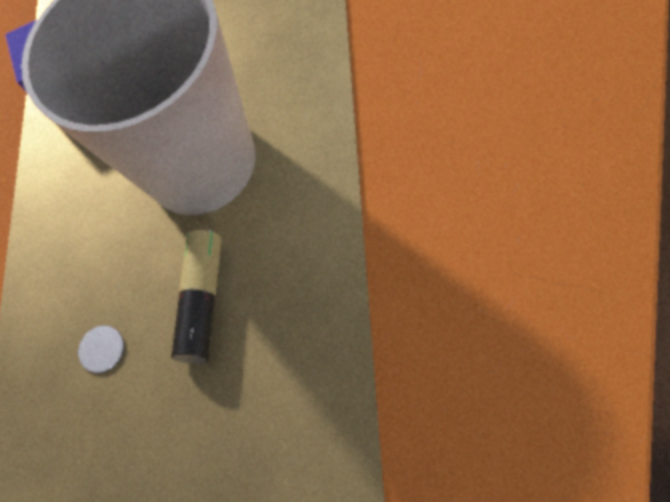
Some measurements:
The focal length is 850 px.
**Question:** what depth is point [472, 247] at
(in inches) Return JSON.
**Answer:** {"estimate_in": 16.7}

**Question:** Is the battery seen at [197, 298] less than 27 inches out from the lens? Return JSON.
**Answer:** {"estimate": true}

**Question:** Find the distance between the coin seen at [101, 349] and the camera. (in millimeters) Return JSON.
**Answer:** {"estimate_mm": 434}

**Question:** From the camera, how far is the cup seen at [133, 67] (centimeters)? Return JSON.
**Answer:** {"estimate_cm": 43.3}

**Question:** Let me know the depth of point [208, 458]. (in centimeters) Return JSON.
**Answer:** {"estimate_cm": 40.5}

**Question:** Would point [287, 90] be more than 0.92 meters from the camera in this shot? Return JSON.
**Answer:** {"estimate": false}

